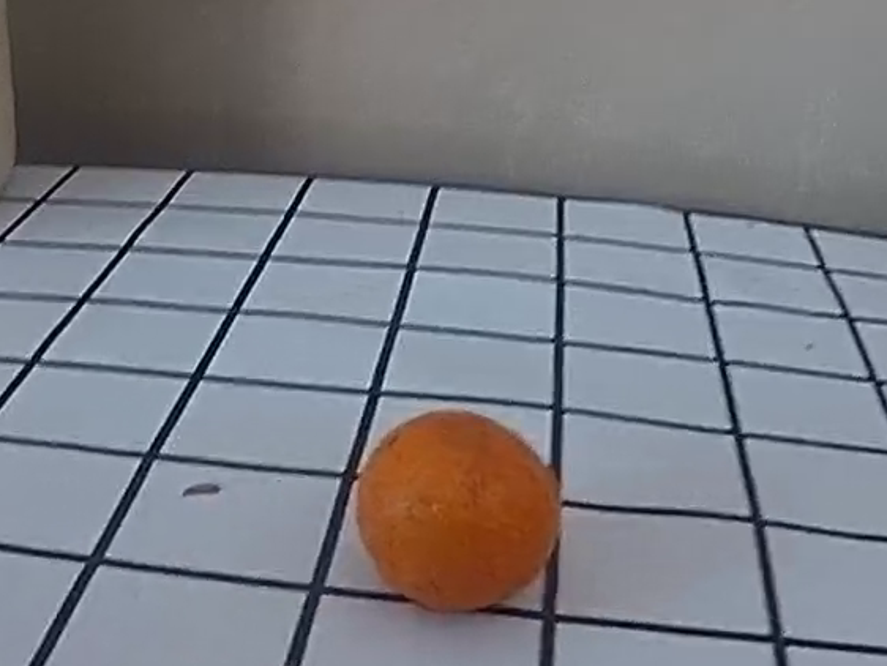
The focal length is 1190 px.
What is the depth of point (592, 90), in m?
0.440
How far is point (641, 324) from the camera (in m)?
0.345
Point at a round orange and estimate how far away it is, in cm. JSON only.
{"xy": [458, 507], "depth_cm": 22.0}
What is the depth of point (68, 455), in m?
0.284
